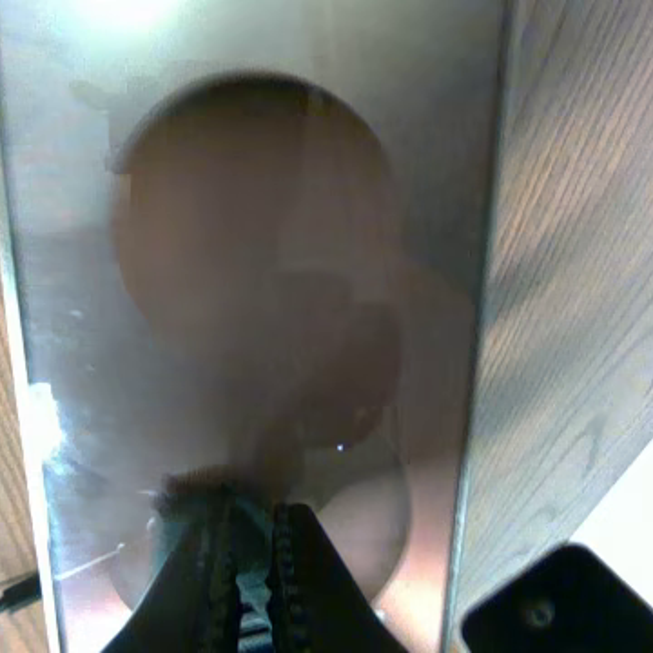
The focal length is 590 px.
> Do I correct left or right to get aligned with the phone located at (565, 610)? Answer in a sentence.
It's right for the phone located at (565, 610).
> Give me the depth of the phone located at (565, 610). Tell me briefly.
Close to 15.1 cm.
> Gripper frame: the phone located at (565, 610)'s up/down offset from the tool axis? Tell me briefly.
6.0 cm down relative to the gripper axis.
